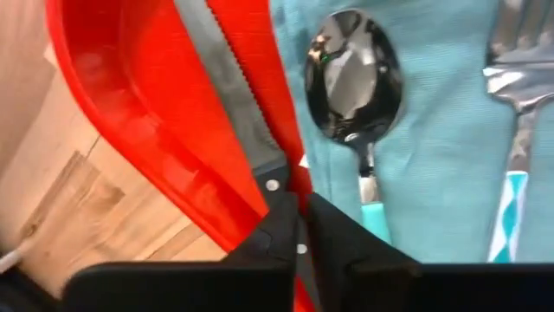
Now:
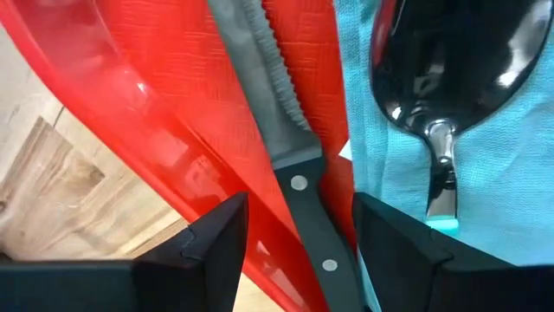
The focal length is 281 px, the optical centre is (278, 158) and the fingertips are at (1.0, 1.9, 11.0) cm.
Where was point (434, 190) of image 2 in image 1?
[363, 184]
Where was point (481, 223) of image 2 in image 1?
[398, 204]
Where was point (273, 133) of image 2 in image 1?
[252, 151]
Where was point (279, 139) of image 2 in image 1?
[257, 155]
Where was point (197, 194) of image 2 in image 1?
[201, 202]
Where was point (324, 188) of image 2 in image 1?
[290, 188]
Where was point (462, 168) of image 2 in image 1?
[380, 167]
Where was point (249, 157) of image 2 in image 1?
[236, 170]
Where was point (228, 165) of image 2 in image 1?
[222, 178]
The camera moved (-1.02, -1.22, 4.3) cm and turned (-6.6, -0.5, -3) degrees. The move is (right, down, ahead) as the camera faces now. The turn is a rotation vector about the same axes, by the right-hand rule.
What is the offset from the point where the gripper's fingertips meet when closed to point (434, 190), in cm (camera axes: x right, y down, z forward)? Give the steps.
Match in image 1: (363, 184)
Lens distortion: small
Corrected for the turn = (363, 184) rotated by (6.6, 0.5, 3) degrees = (365, 156)
Disparity in x = 365 - 434 = -69 px
Pixels from centre = 365 - 278 = 87 px
Depth = (focal length × move right - pixels from centre × move ahead) / disparity = (281 × (-1.02) - 87 × 4.3) / (-69) = (-286.62 - 374.1) / (-69) = -660.72 / (-69) = 9.6 cm
Right of the camera = (x - centre x) × depth / focal length = (434 - 278) × 9.6 / 281 = 5.3 cm
Down from the camera = (y - centre y) × depth / focal length = (190 - 158) × 9.6 / 281 = 1.1 cm
Offset = (right, down, depth) - fingertips = (5.3, 1.1, 9.6) - (1.0, 1.9, 11.0) = (4.3, -0.8, -1.4) cm
Between the fingers? maybe
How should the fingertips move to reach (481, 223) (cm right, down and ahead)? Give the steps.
Match in image 1: (398, 204)
Lens distortion: small
Corrected for the turn = (398, 204) rotated by (6.6, 0.5, 3) degrees = (398, 178)
Disparity in x = 398 - 481 = -83 px
Pixels from centre = 398 - 278 = 120 px
Depth = (focal length × move right - pixels from centre × move ahead) / disparity = (281 × (-1.02) - 120 × 4.3) / (-83) = (-286.62 - 516) / (-83) = -802.62 / (-83) = 9.7 cm
Right of the camera = (x - centre x) × depth / focal length = (481 - 278) × 9.7 / 281 = 7.0 cm
Down from the camera = (y - centre y) × depth / focal length = (223 - 158) × 9.7 / 281 = 2.2 cm
Offset = (right, down, depth) - fingertips = (7.0, 2.2, 9.7) - (1.0, 1.9, 11.0) = (6.0, 0.3, -1.3) cm
Between the fingers? no
